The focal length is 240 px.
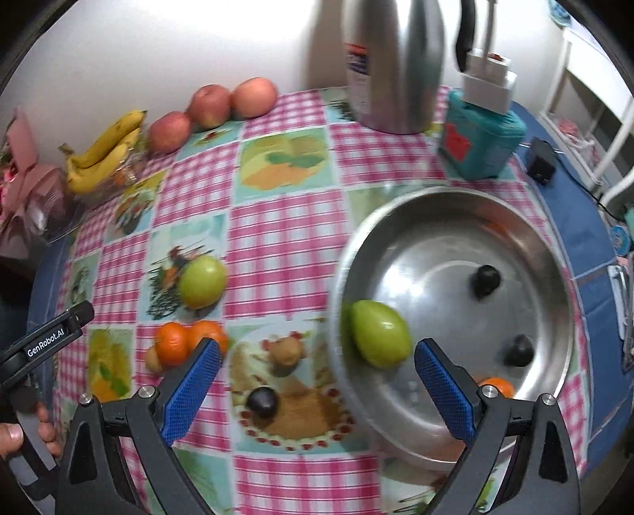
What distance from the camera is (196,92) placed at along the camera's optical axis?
0.29 metres

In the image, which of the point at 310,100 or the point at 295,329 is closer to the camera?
the point at 295,329

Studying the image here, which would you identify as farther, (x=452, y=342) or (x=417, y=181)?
(x=417, y=181)

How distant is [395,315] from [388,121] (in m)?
0.24

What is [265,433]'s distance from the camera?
0.17 meters

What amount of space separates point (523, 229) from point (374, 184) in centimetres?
16.4

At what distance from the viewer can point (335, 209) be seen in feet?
0.77

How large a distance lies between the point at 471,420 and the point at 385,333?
0.323ft

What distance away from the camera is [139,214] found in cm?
28.1

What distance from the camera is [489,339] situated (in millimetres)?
168

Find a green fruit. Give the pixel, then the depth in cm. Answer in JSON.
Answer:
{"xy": [380, 337], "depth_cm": 15.3}

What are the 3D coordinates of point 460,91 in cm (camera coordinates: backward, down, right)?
(-17.1, -19.4, 15.4)

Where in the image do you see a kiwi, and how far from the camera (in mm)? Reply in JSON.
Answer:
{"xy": [285, 351], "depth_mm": 171}

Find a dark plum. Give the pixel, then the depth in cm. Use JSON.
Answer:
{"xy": [262, 400], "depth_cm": 15.9}

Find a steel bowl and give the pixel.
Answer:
(555,278)

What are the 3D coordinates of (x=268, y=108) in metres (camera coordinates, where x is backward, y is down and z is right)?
(-0.312, -0.257, -0.074)

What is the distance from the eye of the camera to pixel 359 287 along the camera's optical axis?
0.18 meters

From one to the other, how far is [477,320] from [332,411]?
0.474 feet

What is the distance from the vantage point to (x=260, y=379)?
0.607ft

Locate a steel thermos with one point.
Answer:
(391, 63)

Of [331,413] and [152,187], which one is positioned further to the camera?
[152,187]

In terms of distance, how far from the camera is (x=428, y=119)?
0.826ft

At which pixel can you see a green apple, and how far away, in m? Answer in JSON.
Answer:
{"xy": [202, 281], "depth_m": 0.187}
